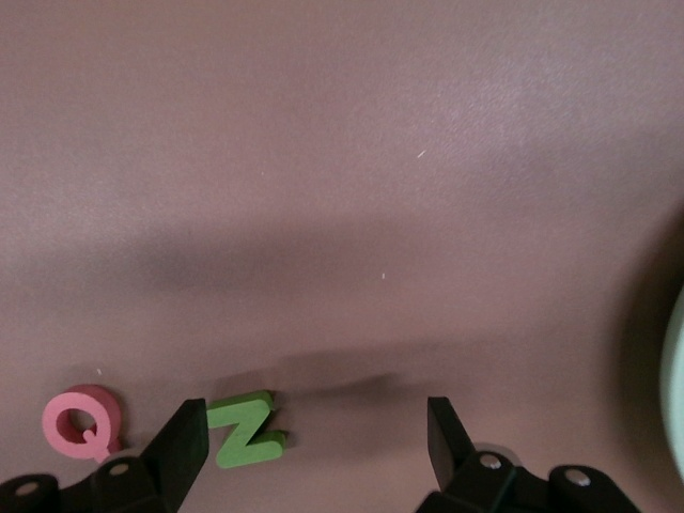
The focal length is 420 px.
what's the side-to-side gap from the fingers to the mint green plate at (668, 378)
Answer in cm. Roughly is fine. -> Measured left/right from the fingertips, the mint green plate at (668, 378) sits 13 centimetres right.
Based on the hand-eye camera, up or down to aim at the mint green plate at (668, 378)? -> In the gripper's camera frame, the direction toward the mint green plate at (668, 378) is up.
